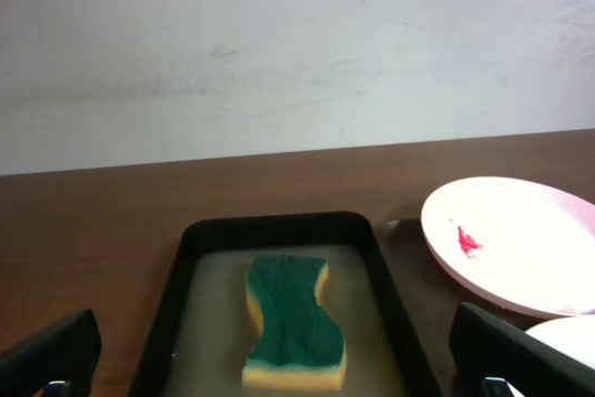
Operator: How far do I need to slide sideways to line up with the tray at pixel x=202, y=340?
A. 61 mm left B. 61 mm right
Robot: A.
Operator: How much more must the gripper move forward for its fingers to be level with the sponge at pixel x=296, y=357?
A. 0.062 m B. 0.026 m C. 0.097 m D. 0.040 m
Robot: C.
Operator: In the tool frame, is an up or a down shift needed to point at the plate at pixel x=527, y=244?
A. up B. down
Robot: B.
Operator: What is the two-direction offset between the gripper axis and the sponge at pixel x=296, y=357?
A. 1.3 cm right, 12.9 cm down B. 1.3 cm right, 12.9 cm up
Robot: A.
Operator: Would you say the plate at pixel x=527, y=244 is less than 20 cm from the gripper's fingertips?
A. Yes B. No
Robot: B.
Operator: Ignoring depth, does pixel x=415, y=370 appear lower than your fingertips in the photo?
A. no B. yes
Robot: B.
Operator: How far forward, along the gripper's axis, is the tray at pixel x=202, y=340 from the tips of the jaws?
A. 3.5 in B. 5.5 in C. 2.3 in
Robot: B.
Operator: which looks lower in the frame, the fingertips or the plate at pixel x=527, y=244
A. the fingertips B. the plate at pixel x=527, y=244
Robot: A.
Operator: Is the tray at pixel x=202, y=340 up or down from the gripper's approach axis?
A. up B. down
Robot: B.
